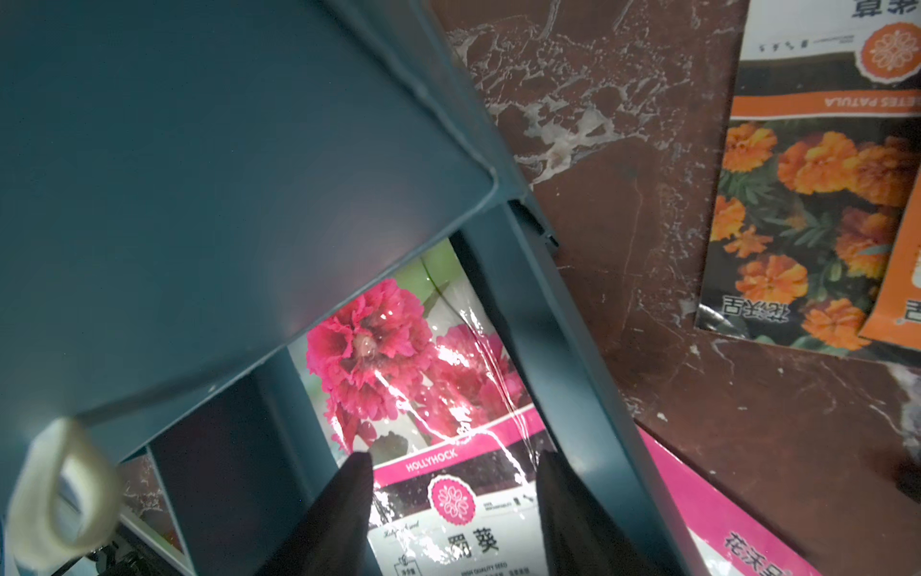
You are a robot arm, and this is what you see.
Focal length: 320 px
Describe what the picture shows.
A gripper's dark fingers are at a packet with pink flowers inside a dark blue-green container, with other flower packets lying on a brown marbled surface nearby.
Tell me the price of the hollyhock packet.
I can't tell what the hollyhock packet costs from this photo.
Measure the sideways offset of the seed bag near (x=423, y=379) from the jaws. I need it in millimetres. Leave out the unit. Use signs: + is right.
-14
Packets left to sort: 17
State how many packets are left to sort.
17 packets
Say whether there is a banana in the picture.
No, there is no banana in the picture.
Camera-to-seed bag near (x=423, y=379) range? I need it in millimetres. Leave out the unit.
151
